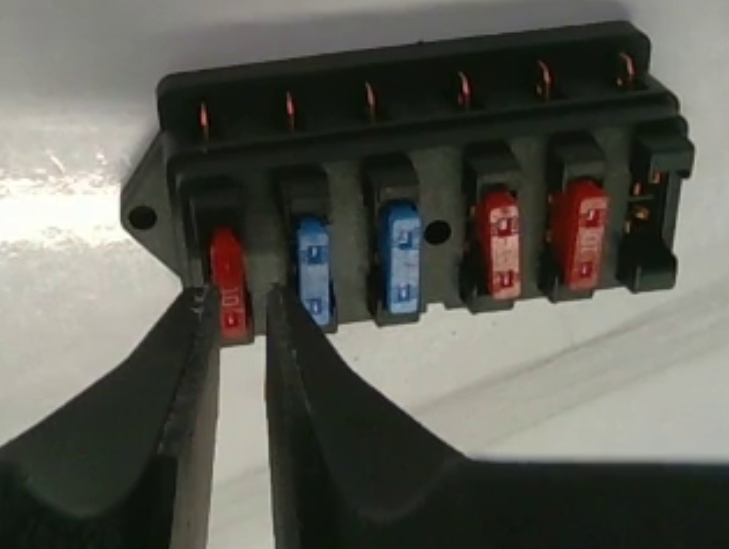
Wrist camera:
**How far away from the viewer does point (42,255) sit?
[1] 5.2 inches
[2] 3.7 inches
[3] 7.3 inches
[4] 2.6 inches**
3

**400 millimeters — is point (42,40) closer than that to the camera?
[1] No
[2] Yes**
2

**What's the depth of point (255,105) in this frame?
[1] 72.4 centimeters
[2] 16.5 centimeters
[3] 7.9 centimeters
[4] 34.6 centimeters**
2

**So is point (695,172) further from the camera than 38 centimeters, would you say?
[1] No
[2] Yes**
1

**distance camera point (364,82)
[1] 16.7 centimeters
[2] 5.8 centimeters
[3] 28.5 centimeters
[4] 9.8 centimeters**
1

